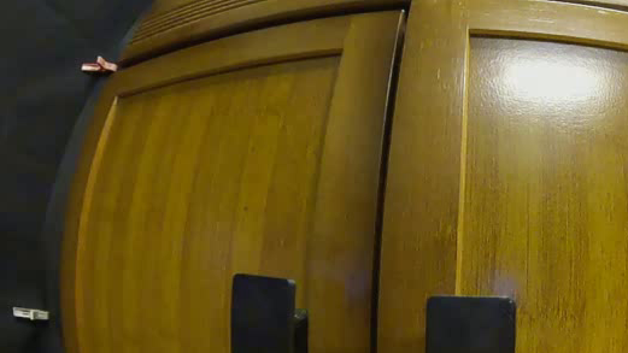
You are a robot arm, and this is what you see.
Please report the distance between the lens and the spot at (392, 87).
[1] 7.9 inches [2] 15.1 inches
1
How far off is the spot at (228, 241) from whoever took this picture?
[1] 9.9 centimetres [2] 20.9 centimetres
2
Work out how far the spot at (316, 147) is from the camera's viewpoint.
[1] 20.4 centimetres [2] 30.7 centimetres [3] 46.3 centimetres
1
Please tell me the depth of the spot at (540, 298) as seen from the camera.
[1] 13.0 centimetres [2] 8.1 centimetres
1
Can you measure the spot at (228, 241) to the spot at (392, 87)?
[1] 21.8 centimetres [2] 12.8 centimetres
2
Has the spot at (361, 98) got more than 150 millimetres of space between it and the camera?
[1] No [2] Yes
2
